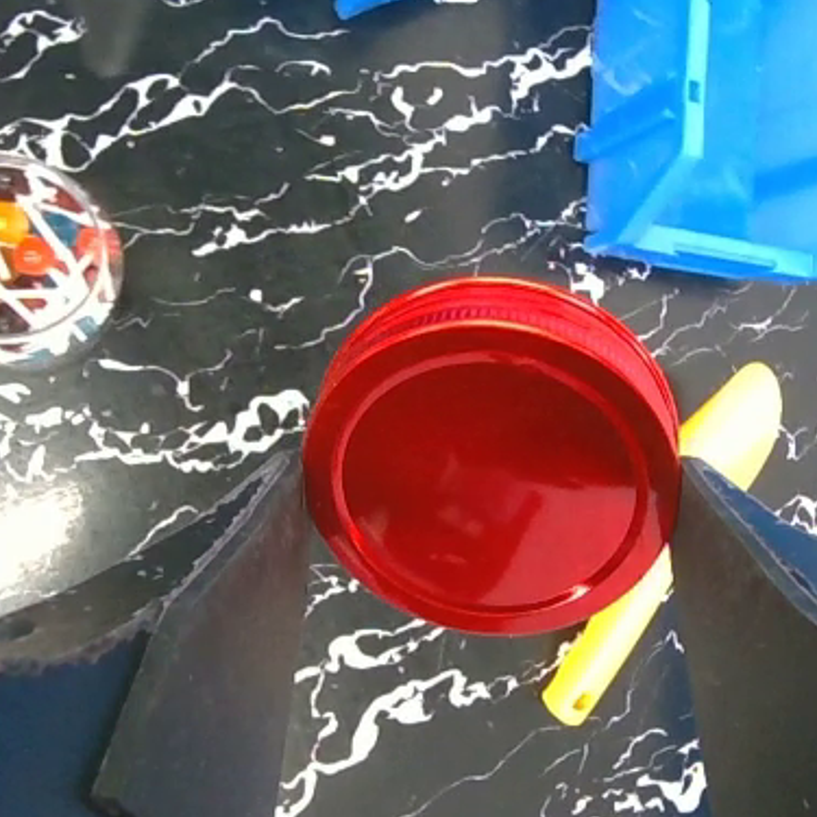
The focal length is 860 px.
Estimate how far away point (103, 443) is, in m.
0.40
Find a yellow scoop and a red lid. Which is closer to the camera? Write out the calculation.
Yellow scoop: at (735, 428), depth ≈ 48.5 cm
Red lid: at (491, 436), depth ≈ 13.6 cm
Depths: 13.6 < 48.5
Answer: red lid
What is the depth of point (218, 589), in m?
0.09
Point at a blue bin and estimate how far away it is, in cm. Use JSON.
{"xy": [744, 144], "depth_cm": 56.1}
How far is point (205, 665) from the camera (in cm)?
9.0
